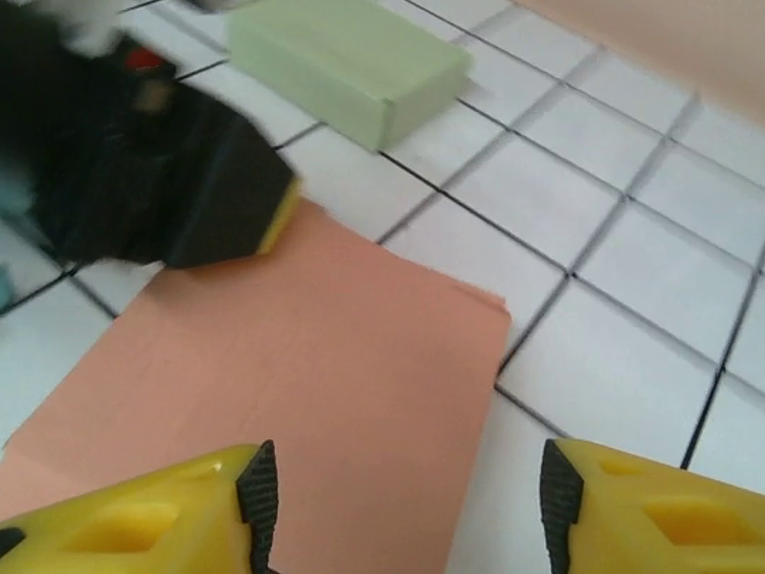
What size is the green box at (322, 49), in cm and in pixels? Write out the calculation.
Actual size: about 15.9 cm
Edges: (243, 7), (439, 111)
Apparent size = sqrt((439 - 243)^2 + (111 - 7)^2) = 222 px
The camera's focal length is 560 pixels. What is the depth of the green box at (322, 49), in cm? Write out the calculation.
Distance = focal length * actual size / apparent size = 560 * 15.9 / 222 = 40.1 cm
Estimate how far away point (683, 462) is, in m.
0.278
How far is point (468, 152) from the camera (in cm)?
40.6
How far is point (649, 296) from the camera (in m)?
0.346
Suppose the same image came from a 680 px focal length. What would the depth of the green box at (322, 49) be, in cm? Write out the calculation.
Distance = focal length * actual size / apparent size = 680 * 15.9 / 222 = 48.7 cm
